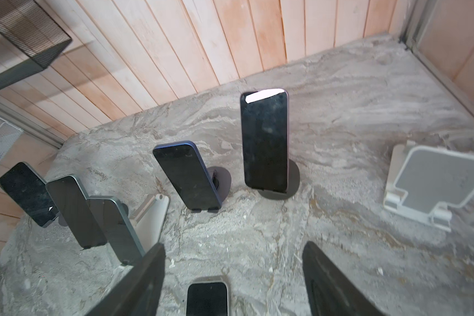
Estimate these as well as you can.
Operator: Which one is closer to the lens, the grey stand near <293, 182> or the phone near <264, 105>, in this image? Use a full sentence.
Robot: Between the grey stand near <293, 182> and the phone near <264, 105>, the one closer to the camera is the phone.
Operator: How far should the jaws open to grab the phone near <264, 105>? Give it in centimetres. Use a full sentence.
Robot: The span of the phone near <264, 105> from edge to edge is 6.9 centimetres.
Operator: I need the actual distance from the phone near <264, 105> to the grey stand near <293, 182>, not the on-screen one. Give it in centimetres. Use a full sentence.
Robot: The segment joining the phone near <264, 105> and the grey stand near <293, 182> has a length of 15.4 centimetres.
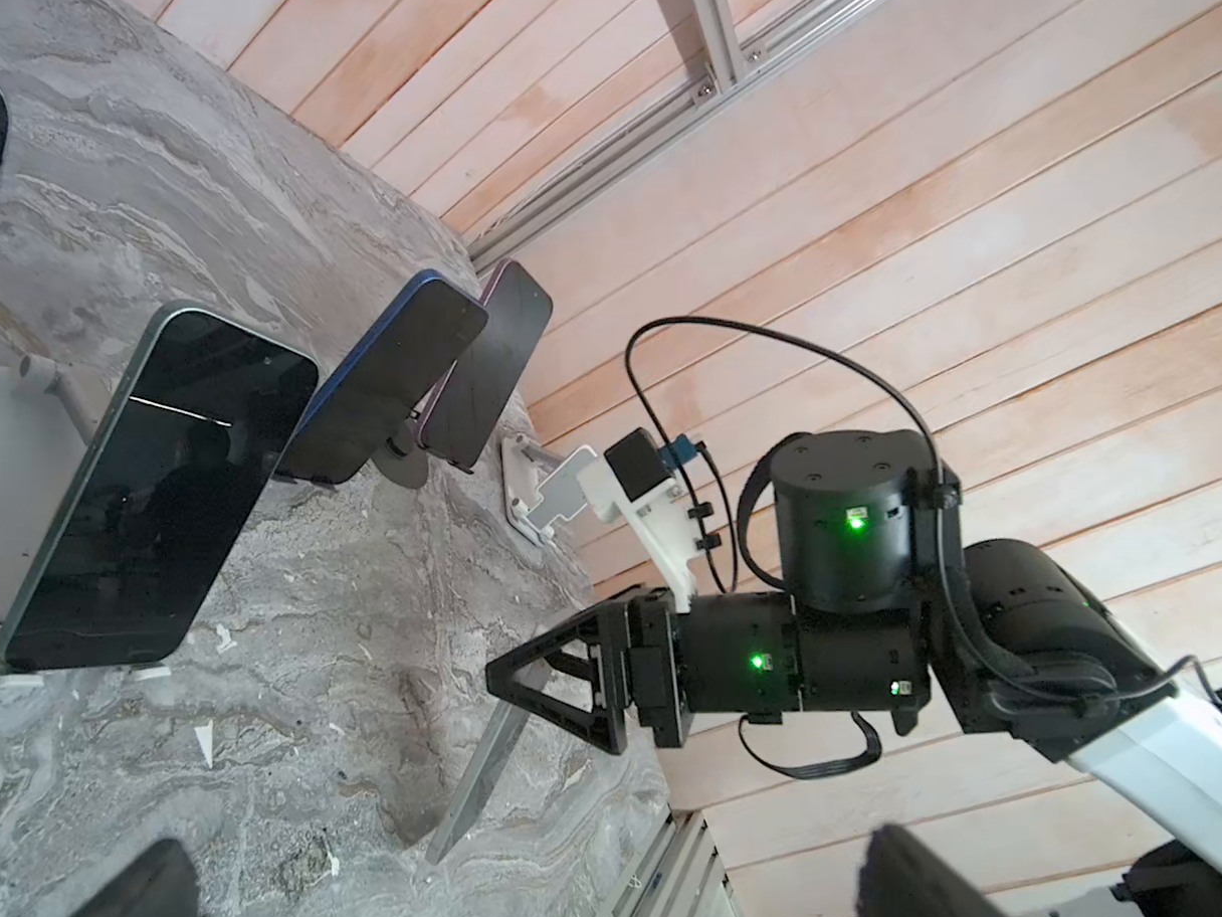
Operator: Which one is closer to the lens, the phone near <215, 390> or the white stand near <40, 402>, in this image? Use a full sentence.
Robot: Between the phone near <215, 390> and the white stand near <40, 402>, the one closer to the camera is the phone.
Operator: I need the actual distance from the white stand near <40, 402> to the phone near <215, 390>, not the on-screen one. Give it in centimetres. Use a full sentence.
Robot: The segment joining the white stand near <40, 402> and the phone near <215, 390> has a length of 11.5 centimetres.
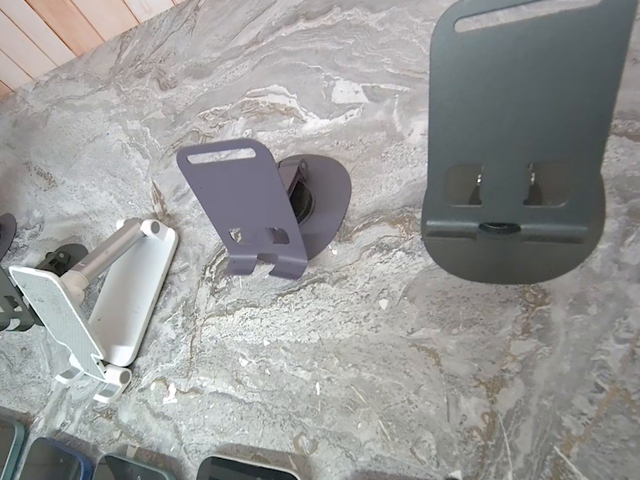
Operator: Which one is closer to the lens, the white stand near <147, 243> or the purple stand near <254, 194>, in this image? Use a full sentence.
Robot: Between the white stand near <147, 243> and the purple stand near <254, 194>, the one closer to the camera is the purple stand.
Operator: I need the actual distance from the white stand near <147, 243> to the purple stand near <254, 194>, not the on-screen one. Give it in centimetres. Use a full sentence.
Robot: The segment joining the white stand near <147, 243> and the purple stand near <254, 194> has a length of 15.0 centimetres.
